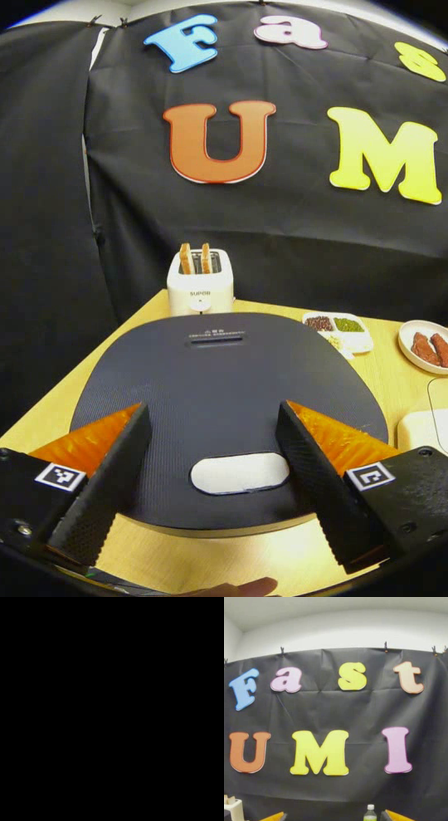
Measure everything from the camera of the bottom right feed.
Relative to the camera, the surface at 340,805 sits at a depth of 36.1 in.
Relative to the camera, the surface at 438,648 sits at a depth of 53.8 in.
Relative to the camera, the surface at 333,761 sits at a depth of 41.3 in.
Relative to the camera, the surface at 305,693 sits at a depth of 49.1 in.
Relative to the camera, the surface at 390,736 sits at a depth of 41.3 in.
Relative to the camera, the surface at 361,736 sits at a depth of 43.4 in.
